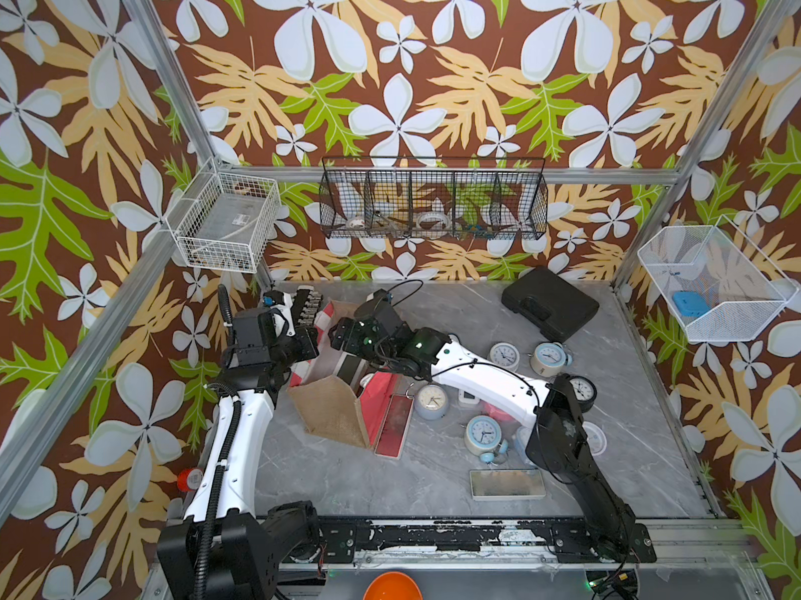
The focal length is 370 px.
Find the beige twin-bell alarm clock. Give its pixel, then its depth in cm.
(552, 356), 100.0 cm
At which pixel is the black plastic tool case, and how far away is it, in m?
(557, 307), 1.091 m
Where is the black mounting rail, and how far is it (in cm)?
(566, 540), 75.6 cm
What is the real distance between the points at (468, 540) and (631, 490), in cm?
39.2
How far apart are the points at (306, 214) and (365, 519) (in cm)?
81.3
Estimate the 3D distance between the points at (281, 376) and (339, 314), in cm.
29.4
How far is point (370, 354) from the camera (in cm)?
70.1
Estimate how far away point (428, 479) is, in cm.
84.2
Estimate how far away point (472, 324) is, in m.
1.120
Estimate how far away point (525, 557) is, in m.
0.744
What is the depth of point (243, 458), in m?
0.453
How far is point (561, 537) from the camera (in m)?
0.760
